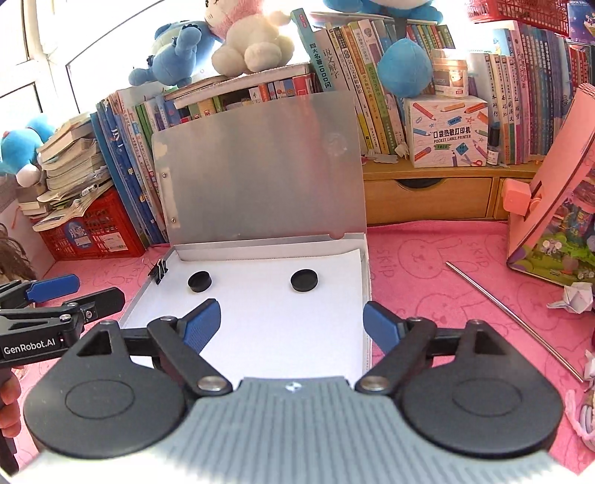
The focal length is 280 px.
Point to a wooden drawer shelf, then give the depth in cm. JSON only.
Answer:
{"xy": [428, 197], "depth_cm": 36.1}

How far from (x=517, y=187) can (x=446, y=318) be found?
0.636ft

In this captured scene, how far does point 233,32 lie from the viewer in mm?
340

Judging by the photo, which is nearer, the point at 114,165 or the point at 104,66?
the point at 114,165

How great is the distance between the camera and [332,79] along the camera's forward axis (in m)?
0.349

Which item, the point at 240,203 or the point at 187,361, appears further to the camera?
the point at 240,203

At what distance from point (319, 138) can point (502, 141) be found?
0.896 feet

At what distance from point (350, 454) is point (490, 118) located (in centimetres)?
41.8

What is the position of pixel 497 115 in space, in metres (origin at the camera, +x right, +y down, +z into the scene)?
(0.284, -0.172, 0.285)

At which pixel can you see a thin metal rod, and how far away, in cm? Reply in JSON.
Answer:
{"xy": [513, 317], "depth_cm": 22.5}

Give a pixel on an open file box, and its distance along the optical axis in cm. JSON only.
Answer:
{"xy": [366, 267], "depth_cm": 30.2}

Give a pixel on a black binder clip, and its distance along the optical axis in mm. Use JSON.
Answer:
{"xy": [159, 270], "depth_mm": 375}

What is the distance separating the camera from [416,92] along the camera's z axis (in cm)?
30.2

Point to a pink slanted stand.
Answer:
(557, 194)

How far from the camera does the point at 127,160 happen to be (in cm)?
38.3

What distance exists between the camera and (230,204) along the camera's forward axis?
1.281 feet

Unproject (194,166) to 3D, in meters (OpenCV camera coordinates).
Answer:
(-0.150, -0.105, 0.383)

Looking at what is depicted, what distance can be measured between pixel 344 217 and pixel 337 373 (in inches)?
7.74

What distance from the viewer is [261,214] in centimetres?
38.4

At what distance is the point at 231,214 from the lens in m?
0.394

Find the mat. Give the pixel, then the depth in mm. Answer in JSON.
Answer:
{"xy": [428, 279], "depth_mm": 307}

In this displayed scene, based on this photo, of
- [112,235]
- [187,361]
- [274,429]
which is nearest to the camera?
[274,429]

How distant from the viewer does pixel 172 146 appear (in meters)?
0.379
